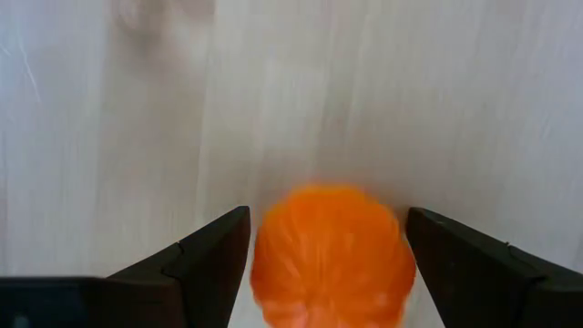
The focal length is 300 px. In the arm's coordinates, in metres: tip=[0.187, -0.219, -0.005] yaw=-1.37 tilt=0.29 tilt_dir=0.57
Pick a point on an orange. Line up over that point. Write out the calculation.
Orange: pixel (330, 255)
Going straight down, the gripper lands at: (321, 218)
Offset right in the picture ≈ 0.003 m
Offset up in the picture ≈ -0.005 m
Picture right, in the arm's axes = (cos(yaw), sin(yaw)) = (cos(-1.37), sin(-1.37)) = (0.199, -0.980)
Picture up, in the arm's axes = (-sin(yaw), cos(yaw)) = (0.980, 0.199)
Move = offset right × picture right + offset up × picture up = 0.003 × (0.199, -0.980) + (-0.005) × (0.980, 0.199) = (-0.004, -0.004) m
New position = tip + move = (0.187, -0.219) + (-0.004, -0.004) = (0.183, -0.223) m
Length of the move = √((-0.004)² + (-0.004)²) = 0.006 m
Already lined up (within 0.02 m)? 0.006 < 0.02, so yes
